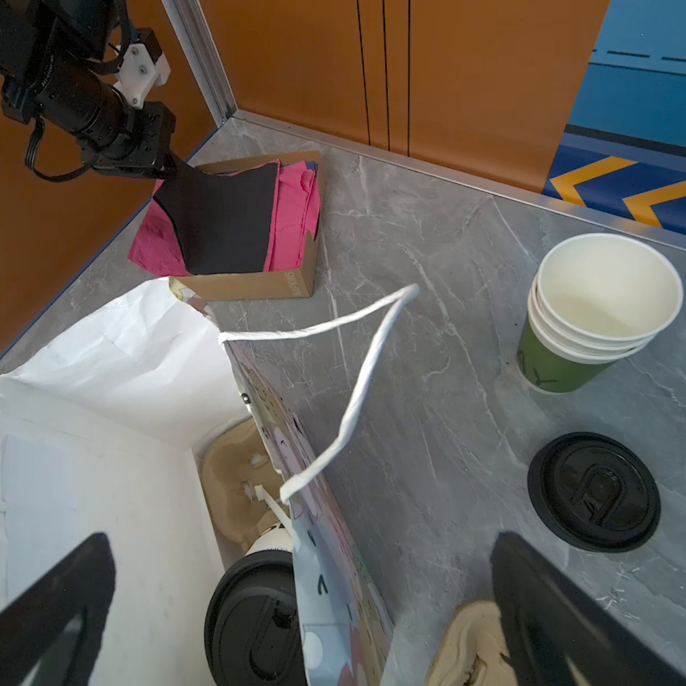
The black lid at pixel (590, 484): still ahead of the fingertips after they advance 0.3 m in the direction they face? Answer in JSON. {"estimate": false}
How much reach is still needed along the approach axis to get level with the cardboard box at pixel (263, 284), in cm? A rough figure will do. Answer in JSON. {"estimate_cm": 41}
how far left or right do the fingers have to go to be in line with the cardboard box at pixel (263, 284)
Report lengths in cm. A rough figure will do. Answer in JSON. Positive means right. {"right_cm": -6}
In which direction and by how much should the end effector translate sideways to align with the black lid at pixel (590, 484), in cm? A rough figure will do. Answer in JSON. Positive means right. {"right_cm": 24}
